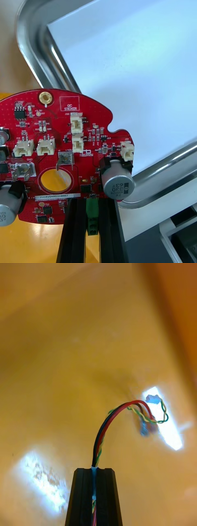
the round red circuit board at 61,144 distance from lens: 91 mm.
estimated 3D distance, the metal tray at 41,57 to the round red circuit board at 61,144: 105 mm.
depth of the metal tray at 41,57: 155 mm.
range to pixel 138,74: 191 mm.
camera-to-pixel 40,165 distance: 94 mm.
